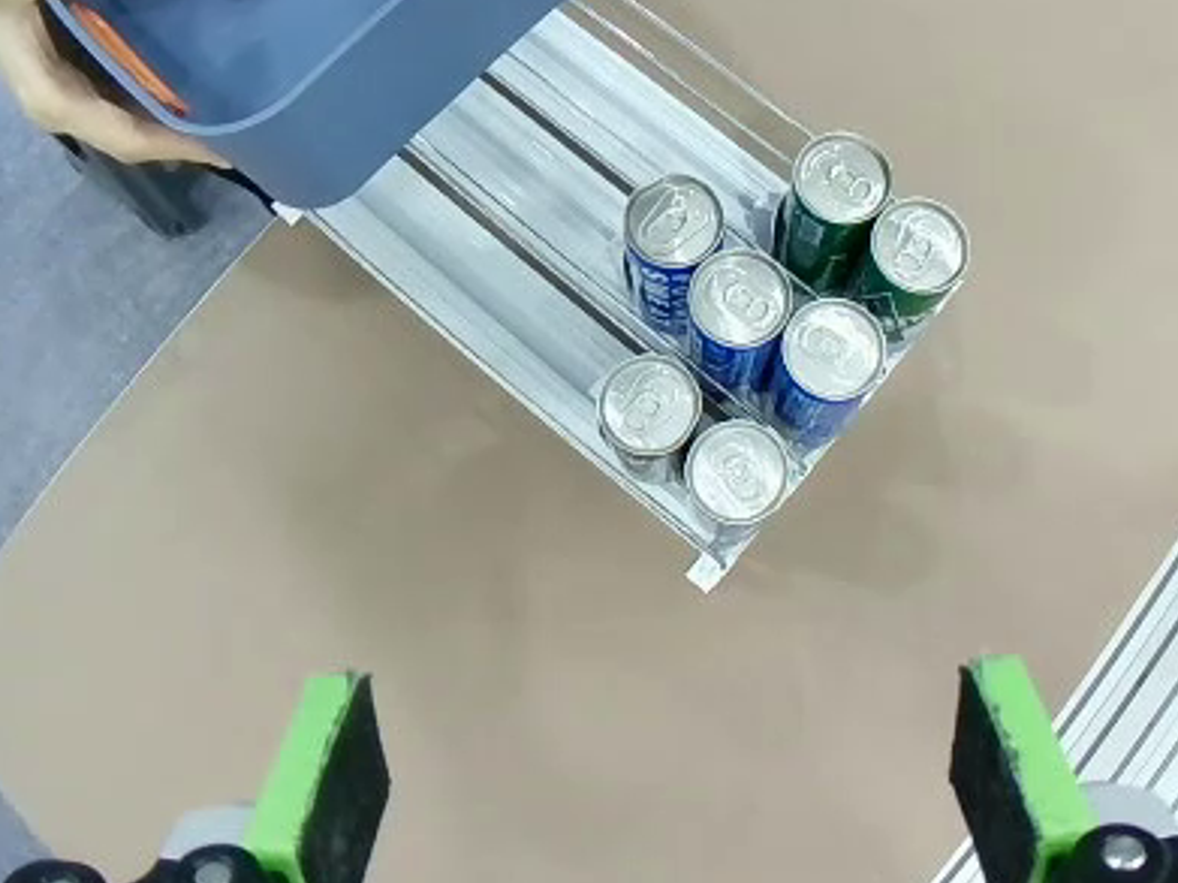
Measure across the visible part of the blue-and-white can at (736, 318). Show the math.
Actual size ≈ 4.7 cm
Edges: (690, 299), (779, 336)
Size in pixels = sqrt((779 - 690)^2 + (336 - 299)^2) = 96 px
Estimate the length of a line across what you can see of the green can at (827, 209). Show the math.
Actual size ≈ 4.4 cm
Edges: (790, 192), (870, 229)
Size in pixels = sqrt((870 - 790)^2 + (229 - 192)^2) = 88 px
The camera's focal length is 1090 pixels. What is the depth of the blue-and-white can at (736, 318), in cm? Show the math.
Distance = focal length * actual size / size in pixels = 1090 * 4.7 / 96 = 53.4 cm
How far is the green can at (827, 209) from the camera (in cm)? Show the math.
Distance = focal length * actual size / size in pixels = 1090 * 4.4 / 88 = 54.5 cm
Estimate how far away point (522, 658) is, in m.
0.628
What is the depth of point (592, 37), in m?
0.722
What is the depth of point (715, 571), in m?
0.632
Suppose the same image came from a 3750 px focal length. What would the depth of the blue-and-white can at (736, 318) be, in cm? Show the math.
Distance = focal length * actual size / size in pixels = 3750 * 4.7 / 96 = 183.6 cm
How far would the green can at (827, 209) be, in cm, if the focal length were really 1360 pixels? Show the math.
Distance = focal length * actual size / size in pixels = 1360 * 4.4 / 88 = 68.0 cm
